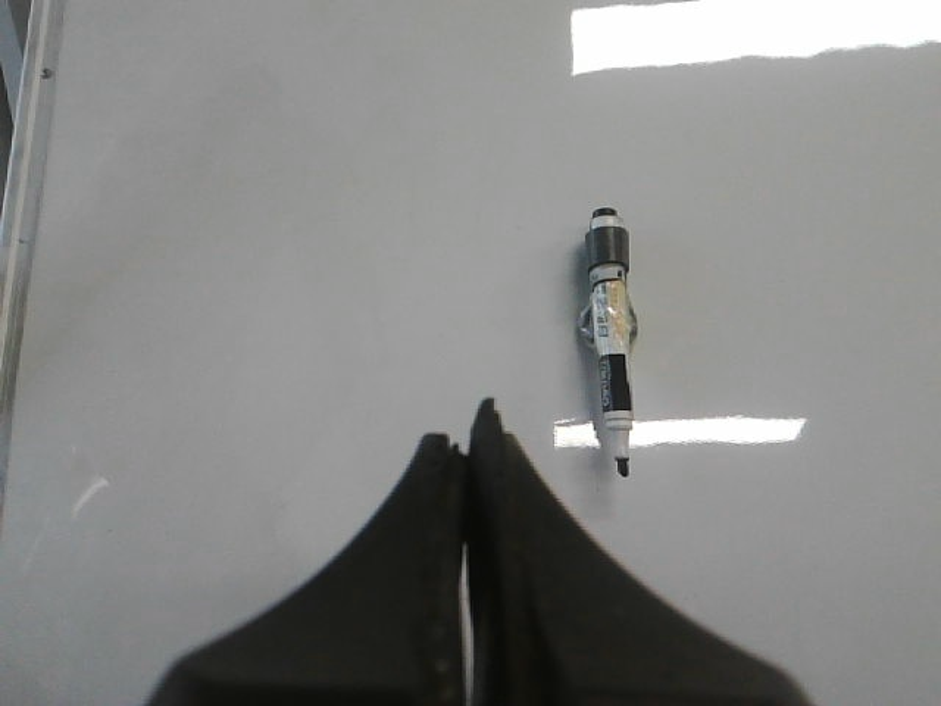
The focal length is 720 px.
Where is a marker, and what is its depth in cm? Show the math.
Position in the image: (606, 239)
Opposite edges: (605, 207), (619, 472)
Span in pixels = sqrt((619 - 605)^2 + (472 - 207)^2) = 265 px
Real span ≈ 13.5 cm
Depth = focal length * real span / span in pixels = 720 * 13.5 / 265 = 36.7 cm
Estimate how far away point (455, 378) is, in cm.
38.3
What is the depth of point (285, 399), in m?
0.386
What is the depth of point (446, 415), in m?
0.379
